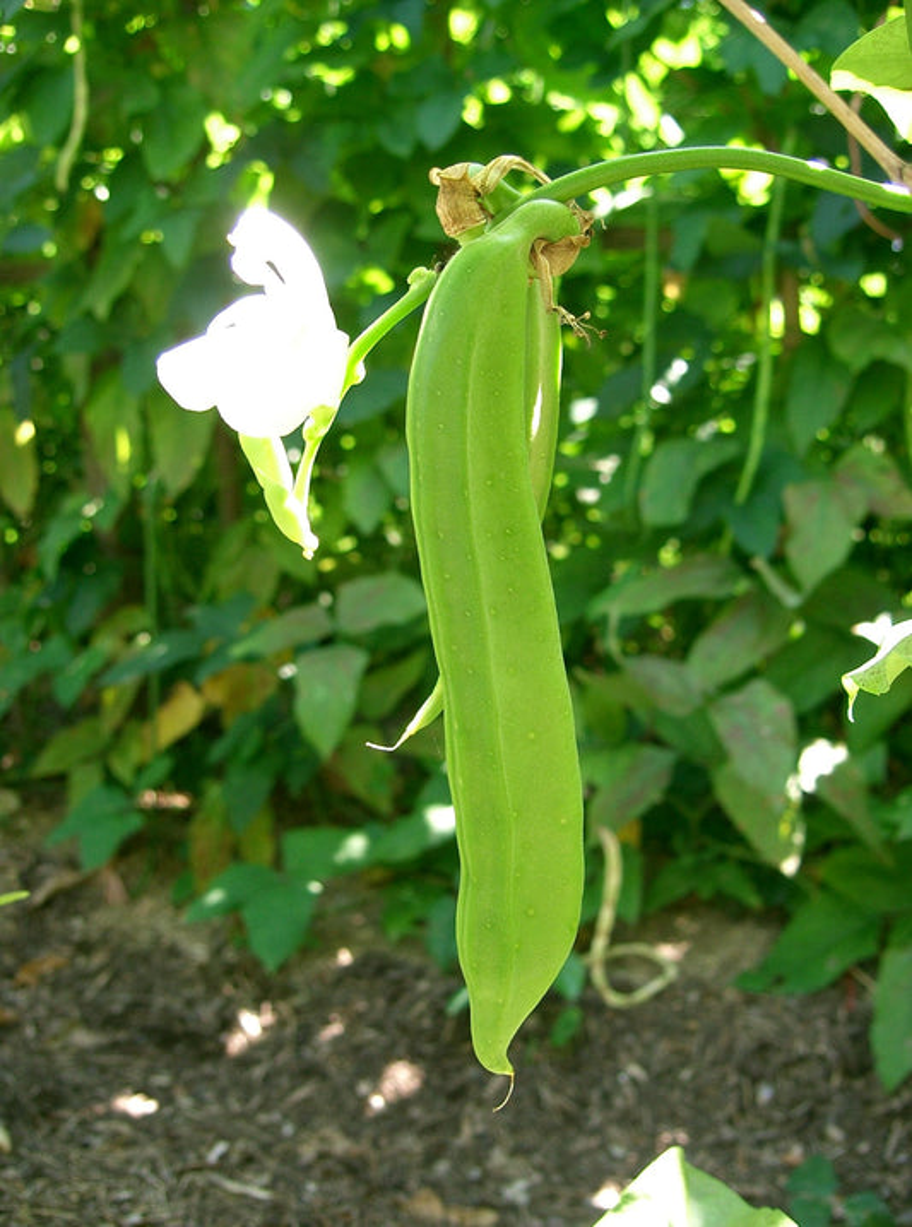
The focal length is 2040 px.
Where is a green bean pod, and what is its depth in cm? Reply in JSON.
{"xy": [497, 625], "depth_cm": 31.8}
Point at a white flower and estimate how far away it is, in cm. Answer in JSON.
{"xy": [264, 339], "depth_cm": 30.4}
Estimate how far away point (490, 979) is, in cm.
33.2
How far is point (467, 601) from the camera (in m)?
0.318
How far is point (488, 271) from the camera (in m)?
0.316
